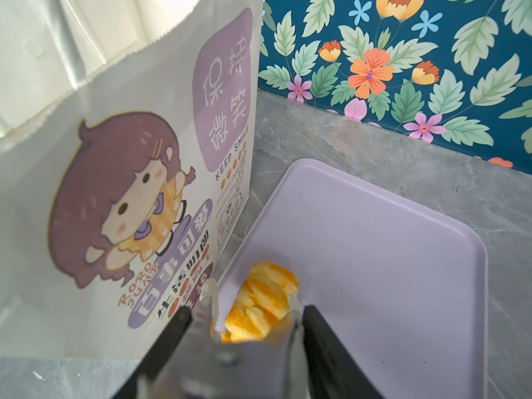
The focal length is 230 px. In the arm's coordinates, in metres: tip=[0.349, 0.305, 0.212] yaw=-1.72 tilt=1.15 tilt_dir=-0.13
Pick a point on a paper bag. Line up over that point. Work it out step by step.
Paper bag: at (60, 249)
Spot straight below the gripper: (248, 363)
Gap right in the image ≈ -0.062 m
Gap up in the image ≈ 0.013 m
Image right, in the arm's axes = (cos(yaw), sin(yaw)) = (cos(-1.72), sin(-1.72)) = (-0.149, -0.989)
Image up, in the arm's axes = (-sin(yaw), cos(yaw)) = (0.989, -0.149)
Move = gap right * image right + gap up * image up = -0.062 * (-0.149, -0.989) + 0.013 * (0.989, -0.149) = (0.022, 0.059) m
Target = tip + move = (0.349, 0.305) + (0.022, 0.059) = (0.371, 0.364) m
Distance to move = sqrt(0.022^2 + 0.059^2) = 0.063 m
Lined up before the move (within 0.02 m)? 0.063 >= 0.02, so no
